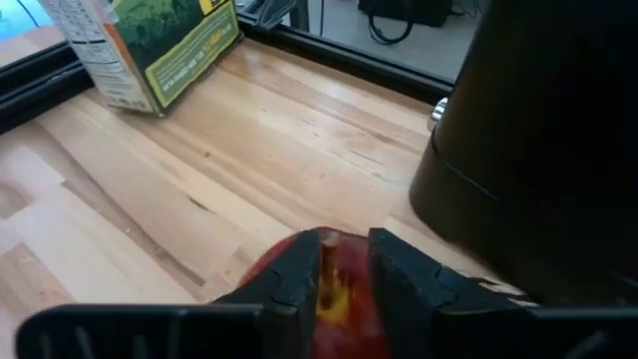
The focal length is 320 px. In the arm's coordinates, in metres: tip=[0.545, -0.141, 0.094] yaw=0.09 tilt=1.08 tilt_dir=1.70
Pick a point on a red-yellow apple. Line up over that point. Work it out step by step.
Red-yellow apple: pixel (334, 289)
Where the gripper would land: (347, 326)
Offset right in the picture: about -0.006 m
Offset up in the picture: about -0.018 m, after correcting for the viewing angle (in raw pixels, the point is above the landing spot)
Picture right, in the arm's axes = (cos(yaw), sin(yaw)) = (cos(0.09), sin(0.09)) = (0.996, 0.090)
Picture up, in the arm's axes = (-sin(yaw), cos(yaw)) = (-0.090, 0.996)
Move = offset right * picture right + offset up * picture up = -0.006 * (0.996, 0.090) + (-0.018) * (-0.090, 0.996) = (-0.004, -0.018) m
Target = tip + move = (0.545, -0.141) + (-0.004, -0.018) = (0.541, -0.159) m
Distance to move = sqrt((-0.004)^2 + (-0.018)^2) = 0.018 m
Already lined up (within 0.02 m)? 0.018 < 0.02, so yes
